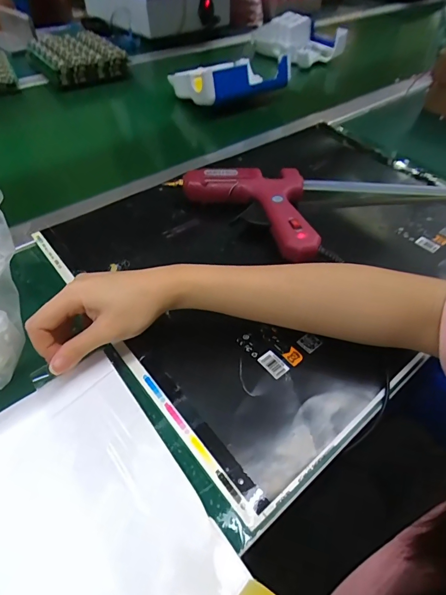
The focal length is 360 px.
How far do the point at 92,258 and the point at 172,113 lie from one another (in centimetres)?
44.2

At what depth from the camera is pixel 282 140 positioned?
582 mm

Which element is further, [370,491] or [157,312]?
[370,491]

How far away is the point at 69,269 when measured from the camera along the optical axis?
1.197 ft

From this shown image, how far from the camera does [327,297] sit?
27.2 cm

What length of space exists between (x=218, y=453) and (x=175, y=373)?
2.83 inches

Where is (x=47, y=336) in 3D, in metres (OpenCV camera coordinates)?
(-0.128, 0.029, 0.261)

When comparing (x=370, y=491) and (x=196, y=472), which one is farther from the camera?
(x=370, y=491)

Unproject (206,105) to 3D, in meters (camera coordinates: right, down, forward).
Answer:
(-0.028, -0.323, 0.603)

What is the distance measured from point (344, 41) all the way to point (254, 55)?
8.17 inches

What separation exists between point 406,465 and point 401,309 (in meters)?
0.254

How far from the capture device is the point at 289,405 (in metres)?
0.282

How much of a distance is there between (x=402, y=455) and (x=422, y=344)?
22.0 cm

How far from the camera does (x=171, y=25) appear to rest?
853 millimetres

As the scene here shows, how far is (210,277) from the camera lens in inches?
11.03

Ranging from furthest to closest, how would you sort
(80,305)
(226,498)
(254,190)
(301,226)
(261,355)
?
(254,190)
(301,226)
(261,355)
(80,305)
(226,498)

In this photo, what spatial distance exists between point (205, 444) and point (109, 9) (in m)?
1.084

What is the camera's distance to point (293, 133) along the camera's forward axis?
0.600 meters

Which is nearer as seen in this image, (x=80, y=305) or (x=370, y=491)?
(x=80, y=305)

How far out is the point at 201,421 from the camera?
10.60 inches

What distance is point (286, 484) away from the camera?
0.801 ft

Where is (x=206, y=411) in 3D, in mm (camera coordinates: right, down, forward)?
(-13, 87, 275)

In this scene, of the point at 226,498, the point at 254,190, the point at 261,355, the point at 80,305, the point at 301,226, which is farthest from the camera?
the point at 254,190
